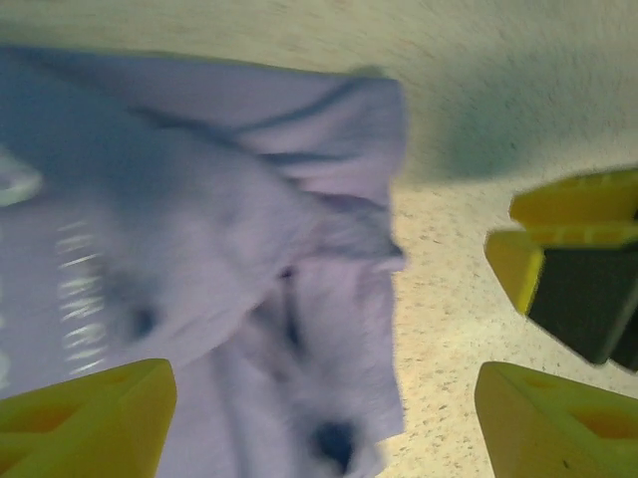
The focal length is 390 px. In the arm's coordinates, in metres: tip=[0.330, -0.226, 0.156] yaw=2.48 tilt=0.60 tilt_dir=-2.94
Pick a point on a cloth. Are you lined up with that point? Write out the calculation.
Cloth: pixel (195, 206)
Going straight down, the gripper lands at: (241, 305)
Offset right in the image ≈ -0.020 m
Offset up in the image ≈ 0.047 m
Image right, in the arm's axes = (cos(yaw), sin(yaw)) = (cos(2.48), sin(2.48)) = (-0.789, 0.614)
Image up, in the arm's axes = (-sin(yaw), cos(yaw)) = (-0.614, -0.789)
Move = offset right × image right + offset up × image up = -0.020 × (-0.789, 0.614) + 0.047 × (-0.614, -0.789) = (-0.013, -0.049) m
Target = tip + move = (0.330, -0.226) + (-0.013, -0.049) = (0.317, -0.275) m
Length of the move = √((-0.013)² + (-0.049)²) = 0.051 m
Lined up (within 0.02 m)? 0.051 ≥ 0.02, so no
